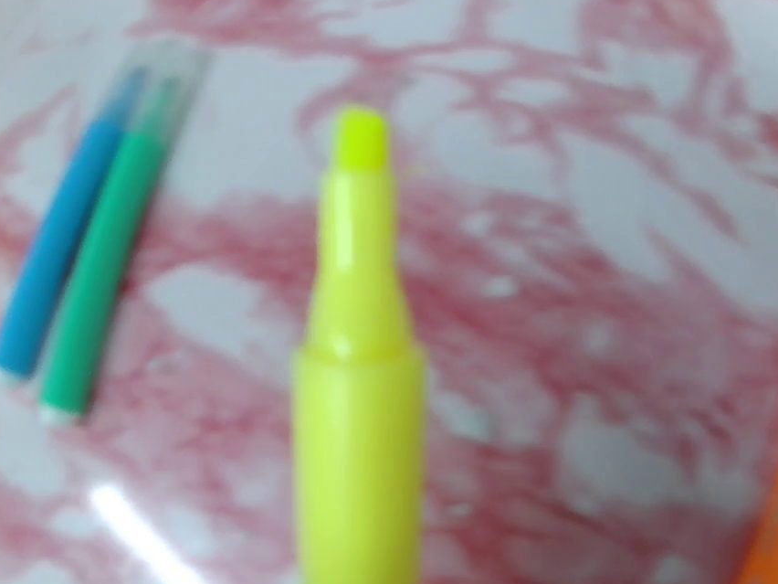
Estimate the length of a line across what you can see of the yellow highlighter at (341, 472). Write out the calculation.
Real size ≈ 1.6 cm
Endpoints: (295, 472), (422, 472)
Size in the image = 422 - 295 = 127 px
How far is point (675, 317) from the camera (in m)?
0.151
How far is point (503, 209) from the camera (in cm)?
16.6
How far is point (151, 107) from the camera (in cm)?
19.6
